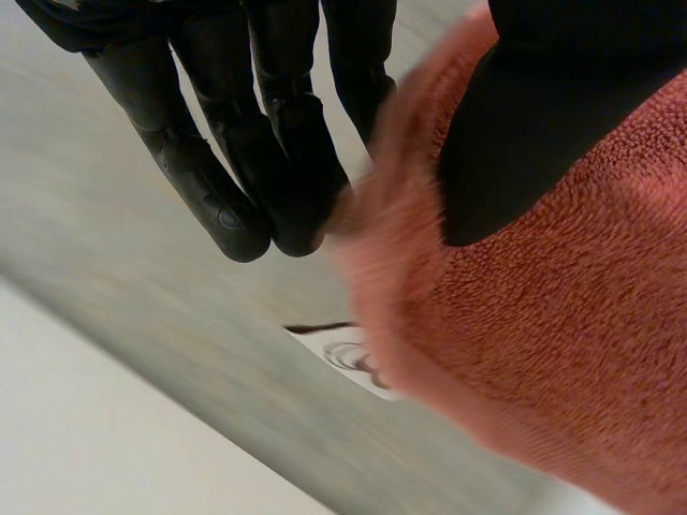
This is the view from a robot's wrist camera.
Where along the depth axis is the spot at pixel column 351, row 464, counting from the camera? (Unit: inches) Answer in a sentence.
The camera is separated from the spot at pixel column 351, row 464 by 20.8in.
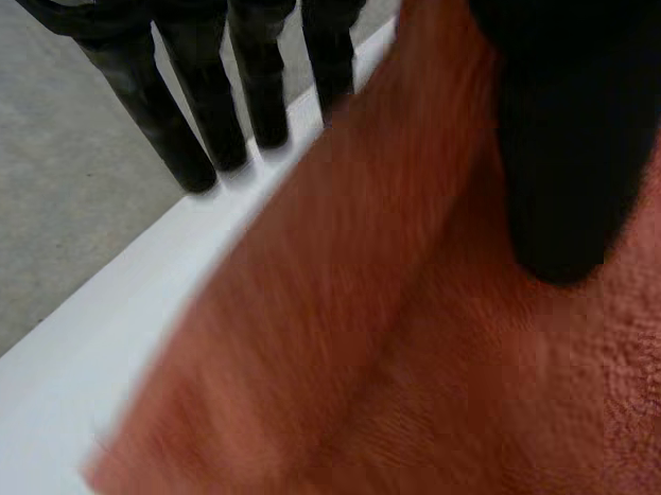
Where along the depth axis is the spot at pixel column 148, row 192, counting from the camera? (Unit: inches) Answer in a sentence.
The camera is separated from the spot at pixel column 148, row 192 by 19.8in.
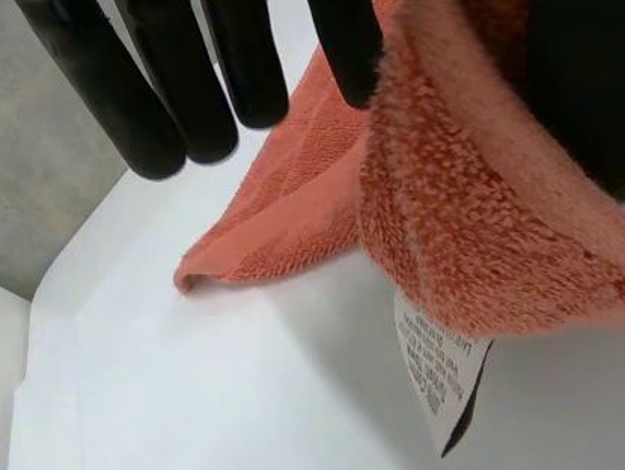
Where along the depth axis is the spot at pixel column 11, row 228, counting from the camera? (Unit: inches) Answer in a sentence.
The camera is separated from the spot at pixel column 11, row 228 by 22.9in.
